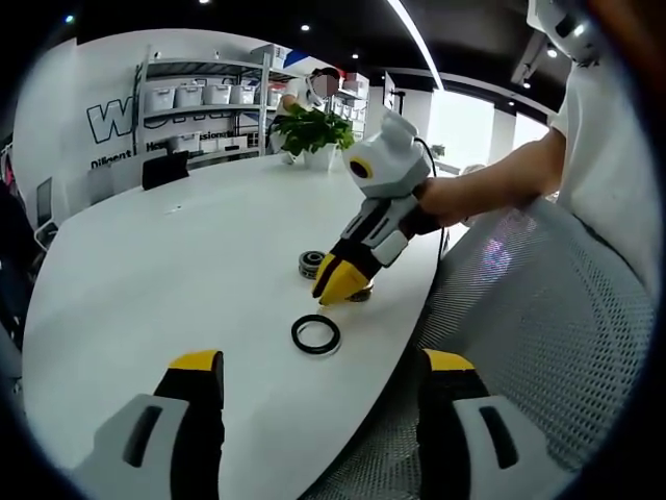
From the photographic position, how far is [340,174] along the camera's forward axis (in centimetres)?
88.3

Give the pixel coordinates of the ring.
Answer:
(315,335)

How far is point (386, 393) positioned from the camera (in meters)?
0.161

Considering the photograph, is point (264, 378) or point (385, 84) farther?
point (385, 84)

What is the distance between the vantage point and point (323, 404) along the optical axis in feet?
0.484

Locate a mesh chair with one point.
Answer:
[500,302]

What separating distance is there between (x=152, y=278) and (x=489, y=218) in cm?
53.7

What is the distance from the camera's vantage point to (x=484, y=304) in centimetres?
21.0

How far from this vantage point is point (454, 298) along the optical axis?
0.899 ft

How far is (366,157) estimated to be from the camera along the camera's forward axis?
0.189m

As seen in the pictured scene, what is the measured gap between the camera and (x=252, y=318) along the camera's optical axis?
0.219 m

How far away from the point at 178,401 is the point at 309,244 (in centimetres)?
31.9

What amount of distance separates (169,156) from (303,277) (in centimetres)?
85.9

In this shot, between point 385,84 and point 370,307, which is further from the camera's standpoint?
point 385,84

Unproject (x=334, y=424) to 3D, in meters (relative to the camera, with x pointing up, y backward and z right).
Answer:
(-0.133, -0.133, 0.005)

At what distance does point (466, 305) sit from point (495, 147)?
19.733 feet

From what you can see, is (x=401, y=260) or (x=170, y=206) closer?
(x=401, y=260)

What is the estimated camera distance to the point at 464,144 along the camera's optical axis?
4.270 m

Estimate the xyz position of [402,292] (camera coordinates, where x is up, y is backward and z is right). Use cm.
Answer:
(-5.2, -27.6, 9.7)
